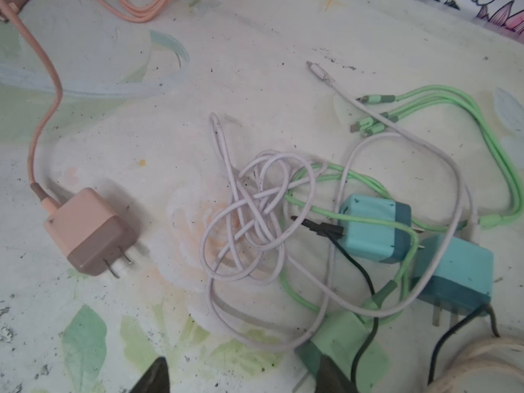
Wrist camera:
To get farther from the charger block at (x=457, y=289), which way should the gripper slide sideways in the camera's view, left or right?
left

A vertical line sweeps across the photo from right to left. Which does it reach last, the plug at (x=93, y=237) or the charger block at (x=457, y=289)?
the plug

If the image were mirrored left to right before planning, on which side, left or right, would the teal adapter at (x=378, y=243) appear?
left

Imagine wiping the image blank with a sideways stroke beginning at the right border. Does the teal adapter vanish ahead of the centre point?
yes

